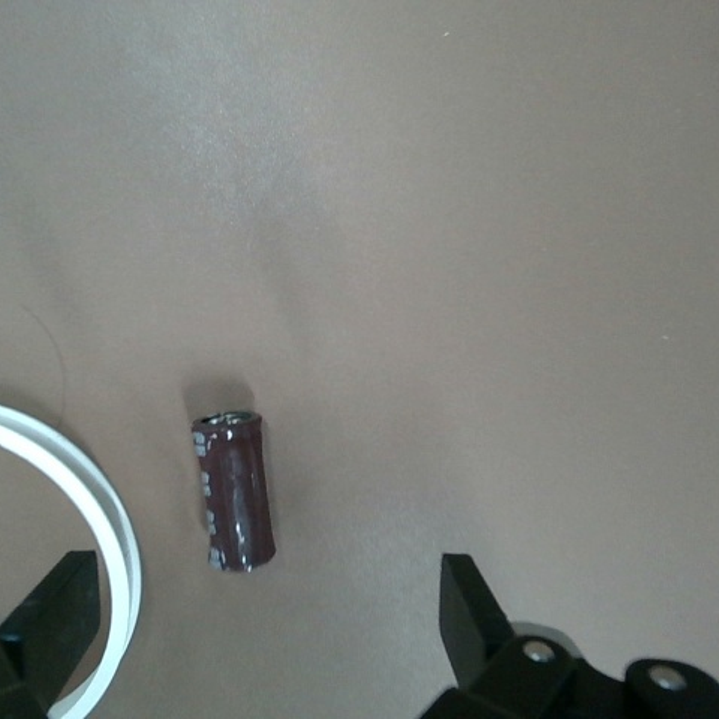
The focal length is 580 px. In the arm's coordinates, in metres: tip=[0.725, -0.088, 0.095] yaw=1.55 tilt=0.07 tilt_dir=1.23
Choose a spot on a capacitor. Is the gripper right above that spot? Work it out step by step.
Capacitor: at (234, 493)
Where the gripper would land: (269, 494)
Error right in the image ≈ -0.014 m
Error up in the image ≈ 0.003 m
Image right, in the arm's axes = (cos(yaw), sin(yaw)) = (cos(1.55), sin(1.55)) = (0.021, 1.000)
Image up, in the arm's axes = (-sin(yaw), cos(yaw)) = (-1.000, 0.021)
Move = error right * image right + error up * image up = -0.014 * (0.021, 1.000) + 0.003 * (-1.000, 0.021) = (-0.003, -0.014) m
Goal = tip + move = (0.725, -0.088) + (-0.003, -0.014) = (0.722, -0.102) m
Length of the move = sqrt((-0.003)^2 + (-0.014)^2) = 0.014 m
Lined up (within 0.02 m)? 0.014 < 0.02, so yes
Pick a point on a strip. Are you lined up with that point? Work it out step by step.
Strip: at (47, 465)
Where the gripper would land: (269, 494)
Error right in the image ≈ -0.088 m
Error up in the image ≈ 0.016 m
Image right, in the arm's axes = (cos(yaw), sin(yaw)) = (cos(1.55), sin(1.55)) = (0.021, 1.000)
Image up, in the arm's axes = (-sin(yaw), cos(yaw)) = (-1.000, 0.021)
Move = error right * image right + error up * image up = -0.088 * (0.021, 1.000) + 0.016 * (-1.000, 0.021) = (-0.018, -0.088) m
Goal = tip + move = (0.725, -0.088) + (-0.018, -0.088) = (0.707, -0.176) m
Length of the move = sqrt((-0.018)^2 + (-0.088)^2) = 0.090 m
Lined up (within 0.02 m)? 0.090 >= 0.02, so no
